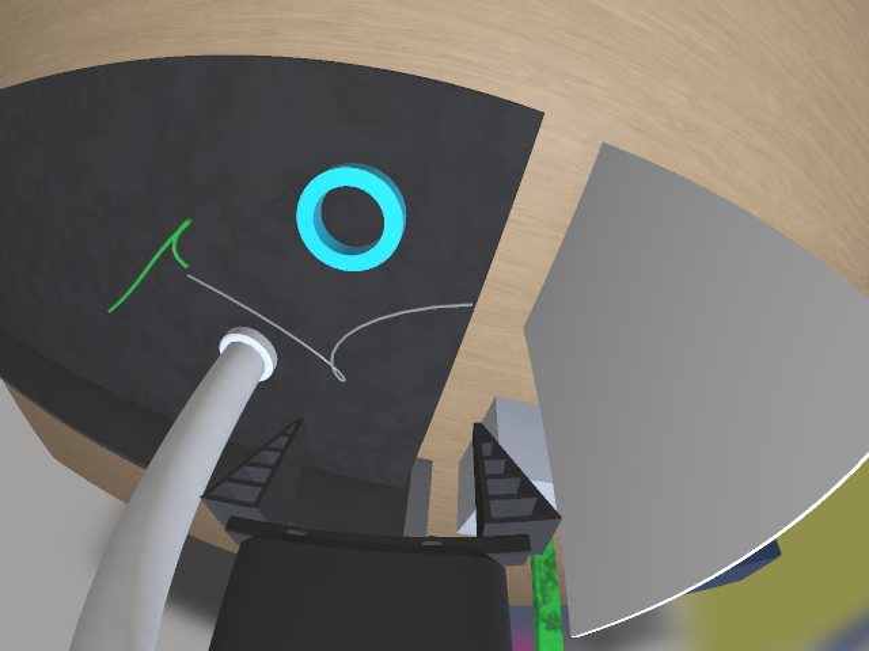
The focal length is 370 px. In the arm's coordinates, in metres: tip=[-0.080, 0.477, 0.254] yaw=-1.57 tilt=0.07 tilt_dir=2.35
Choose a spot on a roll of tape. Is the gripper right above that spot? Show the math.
Roll of tape: at (336, 248)
Going straight down, the gripper lands at: (436, 199)
Error right in the picture ≈ -0.108 m
Error up in the picture ≈ -0.048 m
Picture right, in the arm's axes = (cos(yaw), sin(yaw)) = (cos(-1.57), sin(-1.57)) = (0.001, -1.000)
Picture up, in the arm's axes = (-sin(yaw), cos(yaw)) = (1.000, 0.001)
Move = error right × picture right + error up × picture up = -0.108 × (0.001, -1.000) + (-0.048) × (1.000, 0.001) = (-0.048, 0.108) m
Target = tip + move = (-0.080, 0.477) + (-0.048, 0.108) = (-0.128, 0.585) m
Length of the move = √((-0.048)² + 0.108²) = 0.118 m
Lined up (within 0.02 m)? 0.118 ≥ 0.02, so no
